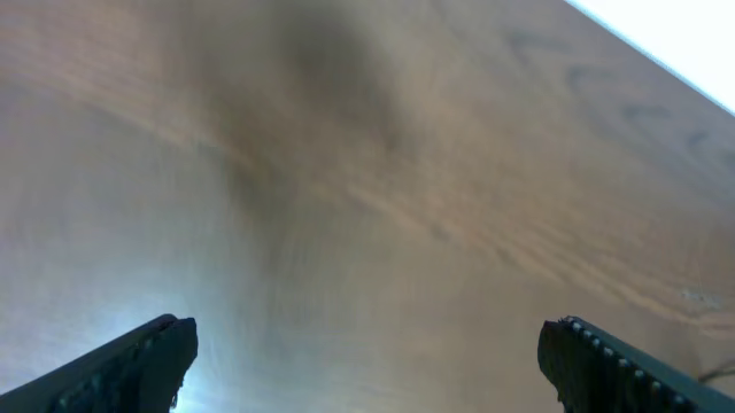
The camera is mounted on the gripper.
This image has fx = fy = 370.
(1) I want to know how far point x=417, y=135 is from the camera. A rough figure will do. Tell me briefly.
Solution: Maybe 372 millimeters.
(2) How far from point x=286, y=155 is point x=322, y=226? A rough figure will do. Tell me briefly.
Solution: Roughly 69 millimeters.
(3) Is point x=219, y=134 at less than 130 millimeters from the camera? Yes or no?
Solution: No
